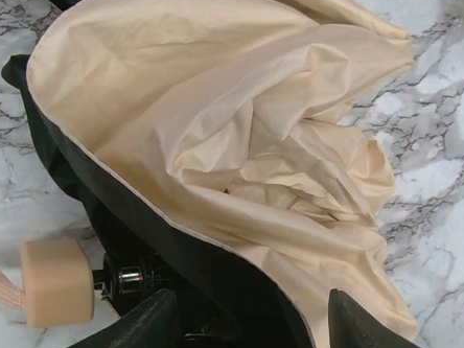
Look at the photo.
Operator: Suppose the picture is rotated 270 degrees clockwise. Is the tan strap at (x=3, y=288) then in the top or bottom half?
Robot: bottom
Operator: Holding the gripper still, which way must the tan strap at (x=3, y=288) be shifted, right or left as the camera sees it, to end up at the gripper?
Robot: right
